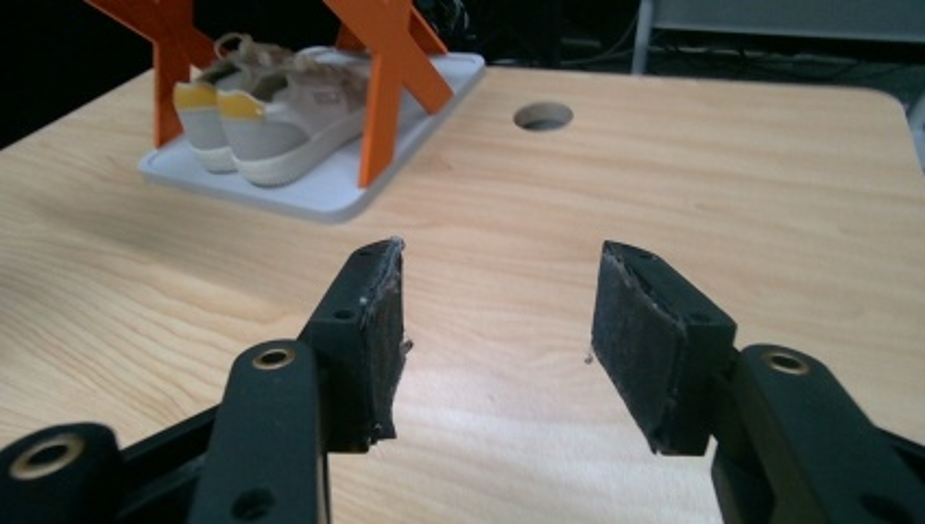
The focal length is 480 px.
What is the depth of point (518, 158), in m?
0.36
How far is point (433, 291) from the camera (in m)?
0.28
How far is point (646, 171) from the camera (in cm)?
32.9
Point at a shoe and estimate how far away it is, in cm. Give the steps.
Pixel: (291, 118)
Edge pixels: (281, 69), (323, 158)
Size in pixels = sqrt((323 - 281)^2 + (158 - 69)^2) = 98 px
Real size ≈ 7.1 cm
Depth = focal length * real size / size in pixels = 480 * 7.1 / 98 = 34.8 cm
